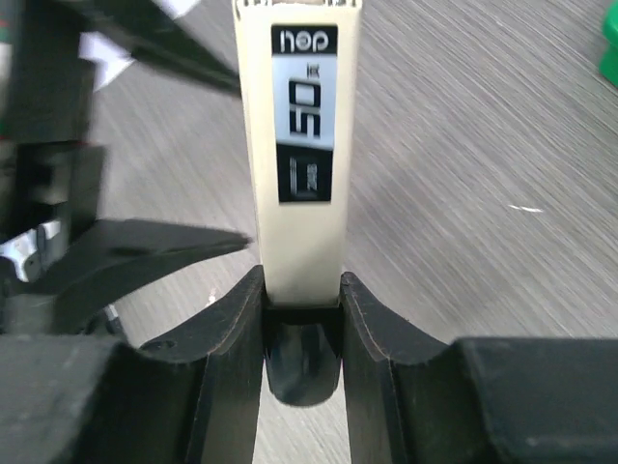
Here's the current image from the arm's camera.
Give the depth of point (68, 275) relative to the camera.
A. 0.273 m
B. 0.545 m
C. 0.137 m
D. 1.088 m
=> C. 0.137 m
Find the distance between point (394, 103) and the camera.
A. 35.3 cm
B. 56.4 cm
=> A. 35.3 cm
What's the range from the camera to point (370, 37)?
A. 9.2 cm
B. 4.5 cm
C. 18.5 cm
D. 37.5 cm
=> D. 37.5 cm
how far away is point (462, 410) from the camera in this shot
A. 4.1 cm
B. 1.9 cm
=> A. 4.1 cm
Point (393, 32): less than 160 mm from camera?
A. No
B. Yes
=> A. No
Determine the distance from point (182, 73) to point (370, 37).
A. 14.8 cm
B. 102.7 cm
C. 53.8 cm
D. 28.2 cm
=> D. 28.2 cm
